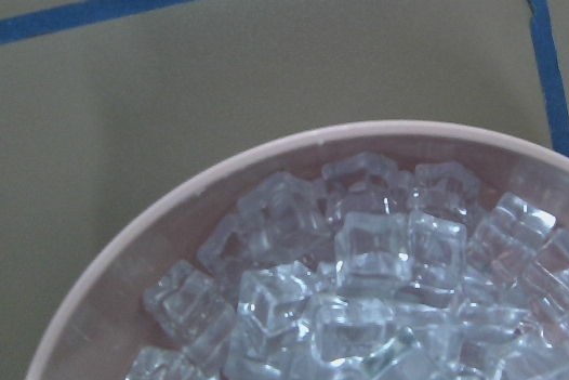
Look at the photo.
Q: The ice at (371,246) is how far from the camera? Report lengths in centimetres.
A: 16.6cm
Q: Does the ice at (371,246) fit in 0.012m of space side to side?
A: No
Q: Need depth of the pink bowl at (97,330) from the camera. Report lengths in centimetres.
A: 14.4cm
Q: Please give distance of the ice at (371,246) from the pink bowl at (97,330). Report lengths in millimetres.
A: 85mm
